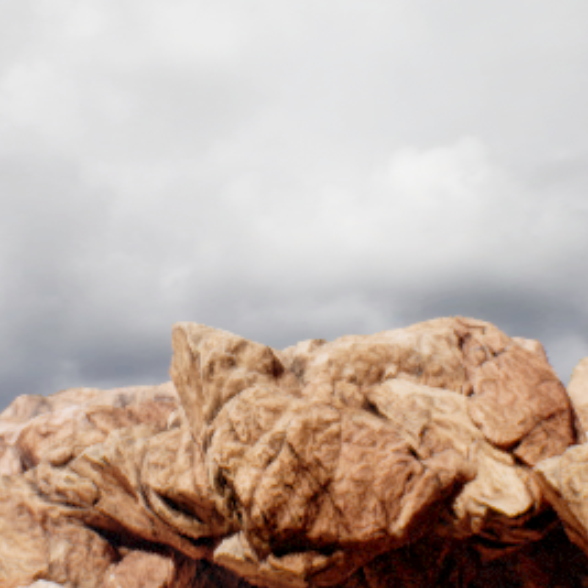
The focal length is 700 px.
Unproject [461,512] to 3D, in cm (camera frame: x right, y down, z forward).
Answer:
(1600, 2106, 7661)

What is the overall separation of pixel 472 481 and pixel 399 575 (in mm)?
12524

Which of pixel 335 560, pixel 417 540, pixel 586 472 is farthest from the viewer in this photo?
pixel 417 540

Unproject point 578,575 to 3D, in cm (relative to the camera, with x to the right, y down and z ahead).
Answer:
(3123, 3091, 8923)

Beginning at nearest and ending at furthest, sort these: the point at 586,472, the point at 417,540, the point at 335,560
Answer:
1. the point at 586,472
2. the point at 335,560
3. the point at 417,540

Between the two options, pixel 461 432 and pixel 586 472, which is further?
pixel 461 432

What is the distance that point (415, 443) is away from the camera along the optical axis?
77159 millimetres

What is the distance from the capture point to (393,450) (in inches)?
2936

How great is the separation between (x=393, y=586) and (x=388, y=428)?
55.8 feet

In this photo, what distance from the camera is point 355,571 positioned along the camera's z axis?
81743 millimetres

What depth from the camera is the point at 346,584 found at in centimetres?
8201

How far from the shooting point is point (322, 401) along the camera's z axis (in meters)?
79.1

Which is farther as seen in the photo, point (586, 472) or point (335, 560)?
point (335, 560)

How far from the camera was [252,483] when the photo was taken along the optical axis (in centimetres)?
7229

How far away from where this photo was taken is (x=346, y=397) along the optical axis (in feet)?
274

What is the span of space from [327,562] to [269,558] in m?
5.58

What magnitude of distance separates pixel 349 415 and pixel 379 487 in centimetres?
955

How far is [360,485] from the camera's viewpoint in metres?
71.9

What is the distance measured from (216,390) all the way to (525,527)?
35.2m

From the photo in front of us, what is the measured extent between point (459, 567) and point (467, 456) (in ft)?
38.7

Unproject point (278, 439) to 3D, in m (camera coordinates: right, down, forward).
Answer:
(-2.15, 14.18, 74.48)

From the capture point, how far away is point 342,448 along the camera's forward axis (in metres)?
73.5
